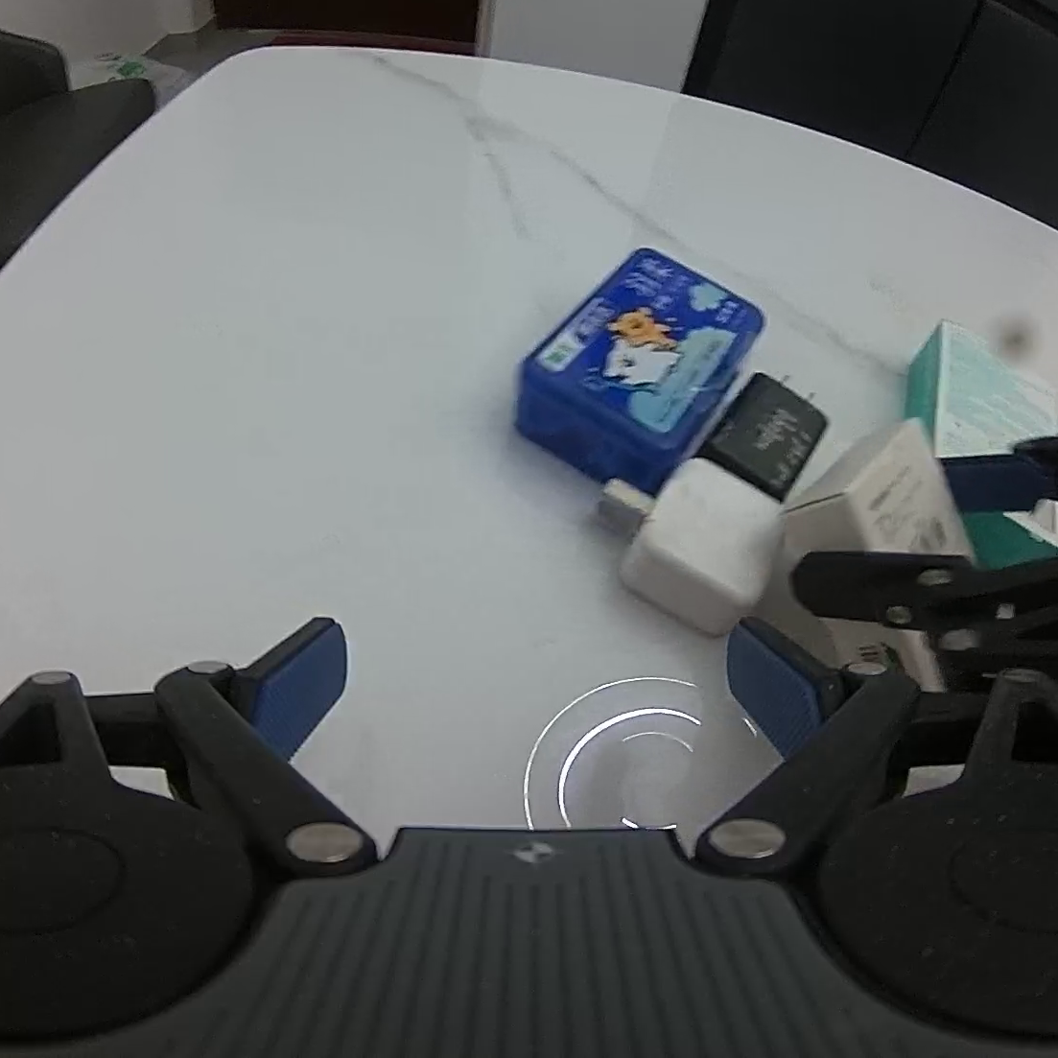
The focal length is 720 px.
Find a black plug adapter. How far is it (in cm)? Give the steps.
Pixel: (768, 430)
Edge pixels: (725, 412), (807, 461)
Span in pixels = √((807 − 725)² + (461 − 412)²) = 96 px
Actual span ≈ 3.4 cm
Distance from the camera = focal length × actual span / span in pixels = 720 × 3.4 / 96 = 25.5 cm
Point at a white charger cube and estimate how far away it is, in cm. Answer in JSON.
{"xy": [701, 554], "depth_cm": 20.0}
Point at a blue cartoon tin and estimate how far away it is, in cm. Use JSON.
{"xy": [639, 367], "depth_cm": 23.2}
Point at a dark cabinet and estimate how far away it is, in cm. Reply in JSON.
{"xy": [927, 3], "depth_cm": 87.6}
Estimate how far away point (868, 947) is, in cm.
4.3
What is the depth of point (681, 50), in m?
1.038
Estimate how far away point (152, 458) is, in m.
0.222
